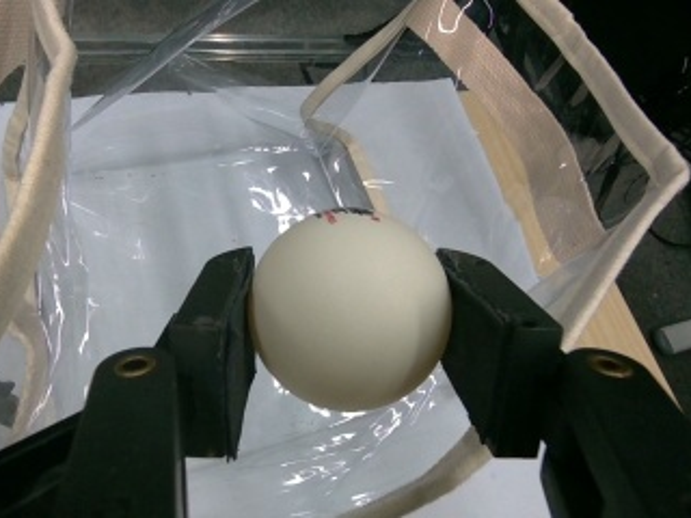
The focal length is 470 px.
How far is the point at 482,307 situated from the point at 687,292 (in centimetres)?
154.8

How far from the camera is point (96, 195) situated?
0.298 meters

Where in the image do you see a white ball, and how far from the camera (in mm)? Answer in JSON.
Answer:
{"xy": [350, 309], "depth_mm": 81}

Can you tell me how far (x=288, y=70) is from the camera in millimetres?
1177

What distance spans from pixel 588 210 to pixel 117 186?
0.905 ft

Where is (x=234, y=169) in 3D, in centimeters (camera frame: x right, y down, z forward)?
(-8.2, -6.6, 33.9)

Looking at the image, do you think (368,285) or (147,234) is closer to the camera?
(368,285)

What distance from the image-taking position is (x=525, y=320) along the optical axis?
2.89 inches

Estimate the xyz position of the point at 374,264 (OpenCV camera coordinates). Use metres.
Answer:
(0.005, 0.001, 0.084)

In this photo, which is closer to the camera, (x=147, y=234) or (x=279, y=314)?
(x=279, y=314)

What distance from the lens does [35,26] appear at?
0.111m

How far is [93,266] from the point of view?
281 millimetres

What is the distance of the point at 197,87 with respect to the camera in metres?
0.348

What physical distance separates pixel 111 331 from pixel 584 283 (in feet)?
0.821

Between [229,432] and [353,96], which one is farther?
[353,96]

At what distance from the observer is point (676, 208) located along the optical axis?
4.768 feet

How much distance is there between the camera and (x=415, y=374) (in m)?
0.085

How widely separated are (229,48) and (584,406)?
1242 millimetres
